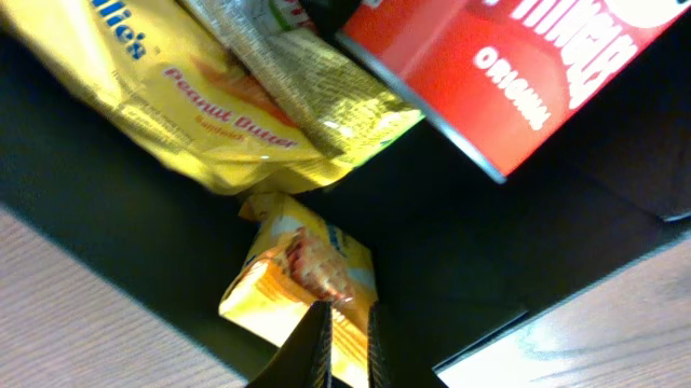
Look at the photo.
depth from camera for the spot at pixel (200, 75)
Answer in cm.
Answer:
Approximately 10.3 centimetres.
Is it the spot at pixel (159, 181) or the spot at pixel (87, 258) that's farther from the camera?
Answer:
The spot at pixel (159, 181).
Let me know the depth of the spot at pixel (25, 219). Answer in cm.
Answer:
Approximately 7.8 centimetres.
how far between the spot at pixel (261, 169) and the spot at pixel (87, 258)
Answer in cm.
Answer:
Approximately 5.3 centimetres.
